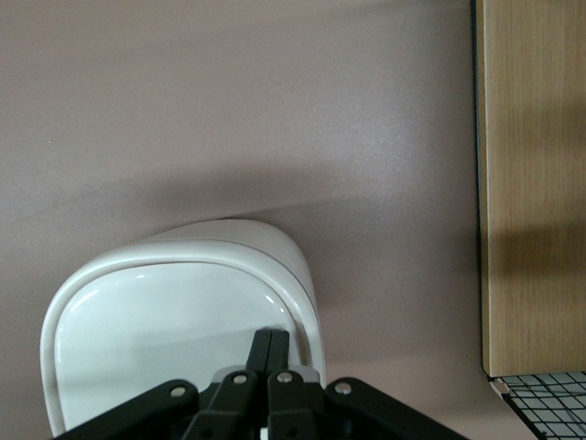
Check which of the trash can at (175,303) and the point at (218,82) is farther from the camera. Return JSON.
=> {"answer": "point at (218,82)"}
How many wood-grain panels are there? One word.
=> One
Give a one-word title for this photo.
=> Gripper
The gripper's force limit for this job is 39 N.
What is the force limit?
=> The gripper's force limit is 39 N.
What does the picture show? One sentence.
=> A black gripper is over a glossy white rounded object on a plain greyish-brown surface, with a wood-grain panel at the right.
